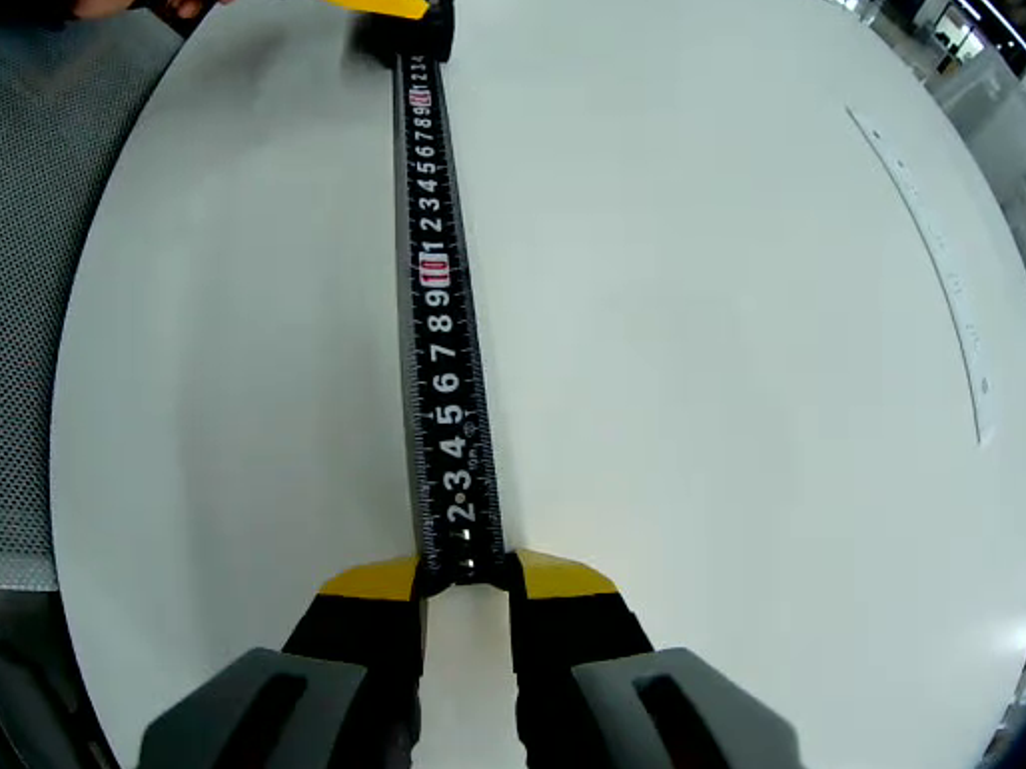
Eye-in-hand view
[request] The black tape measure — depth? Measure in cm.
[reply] 12.4
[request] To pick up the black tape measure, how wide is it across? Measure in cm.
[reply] 2.3
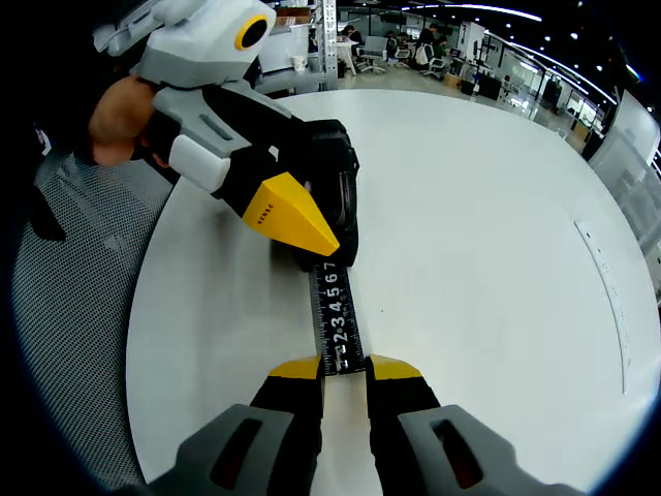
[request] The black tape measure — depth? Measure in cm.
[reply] 12.8
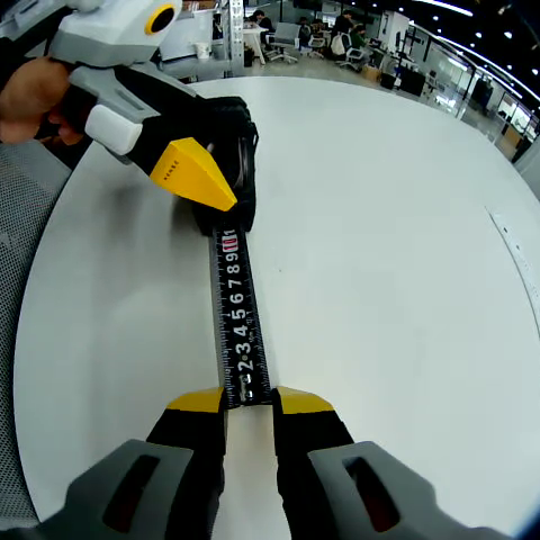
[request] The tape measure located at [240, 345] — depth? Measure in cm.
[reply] 12.7
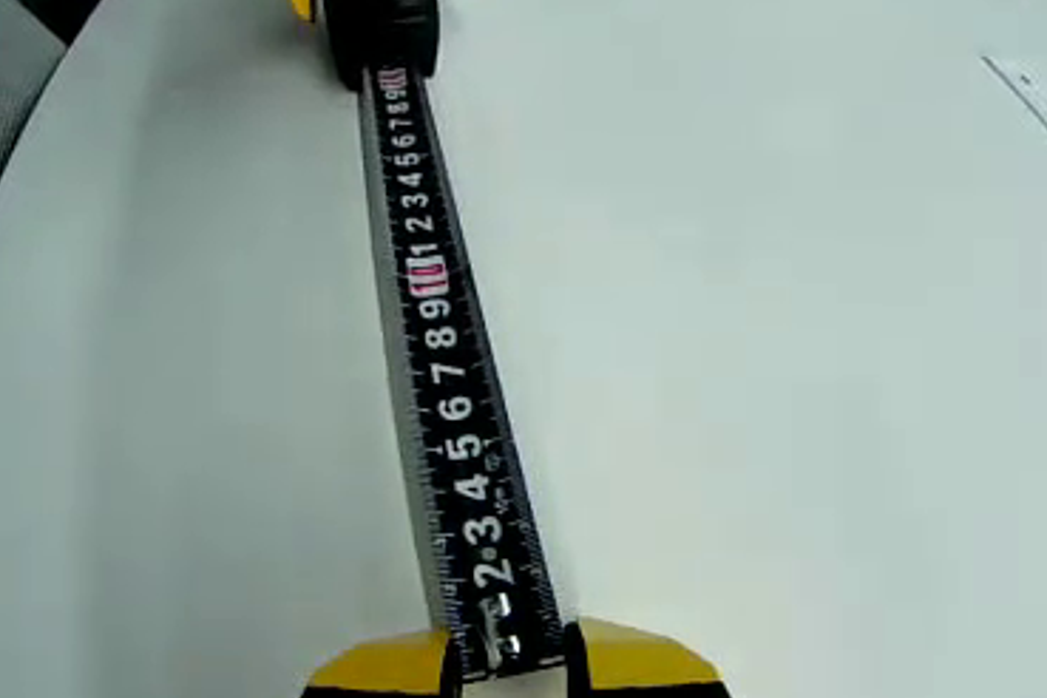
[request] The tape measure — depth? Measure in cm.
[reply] 13.0
